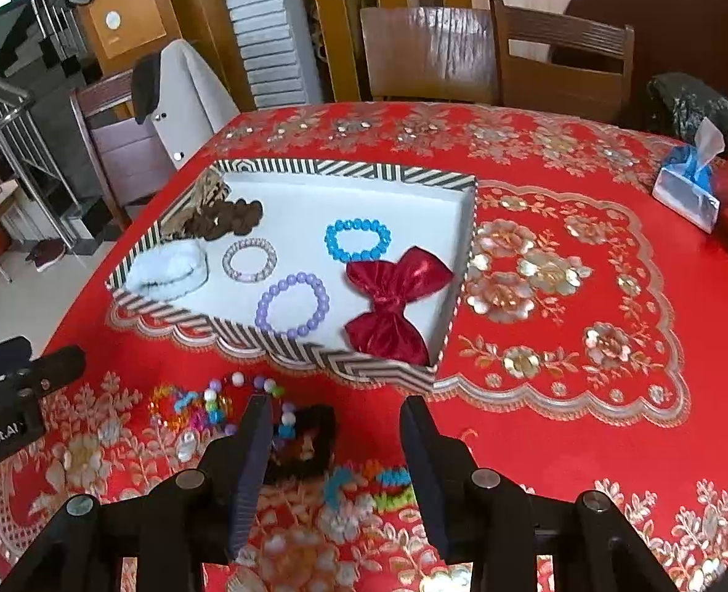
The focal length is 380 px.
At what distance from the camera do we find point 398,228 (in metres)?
0.371

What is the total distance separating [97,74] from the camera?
88.80 inches

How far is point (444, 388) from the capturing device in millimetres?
260

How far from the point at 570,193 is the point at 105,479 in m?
0.553

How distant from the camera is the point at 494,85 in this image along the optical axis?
2.776 feet

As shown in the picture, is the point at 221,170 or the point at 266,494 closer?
the point at 266,494

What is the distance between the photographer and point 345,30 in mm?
888

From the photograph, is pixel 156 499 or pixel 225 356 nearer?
pixel 156 499

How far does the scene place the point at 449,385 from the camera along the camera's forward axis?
261 millimetres

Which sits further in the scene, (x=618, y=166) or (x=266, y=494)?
(x=618, y=166)

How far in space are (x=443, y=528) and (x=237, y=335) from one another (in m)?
0.243

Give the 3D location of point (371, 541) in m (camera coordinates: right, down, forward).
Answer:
(0.008, 0.148, 0.196)

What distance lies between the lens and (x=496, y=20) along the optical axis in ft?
2.240

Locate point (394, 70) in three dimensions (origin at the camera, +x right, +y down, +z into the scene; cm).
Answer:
(9.5, -61.5, 90.7)

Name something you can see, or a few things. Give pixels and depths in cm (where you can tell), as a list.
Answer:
- dark scrunchie [305,443]: 24.2 cm
- purple bead bracelet [293,305]
- tissue pack [687,185]
- blue bead bracelet [358,238]
- red bow [393,299]: 28.8 cm
- silver bracelet [250,260]

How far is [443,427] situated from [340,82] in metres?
1.072

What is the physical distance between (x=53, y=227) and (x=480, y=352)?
2384 mm

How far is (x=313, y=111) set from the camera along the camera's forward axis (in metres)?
0.610
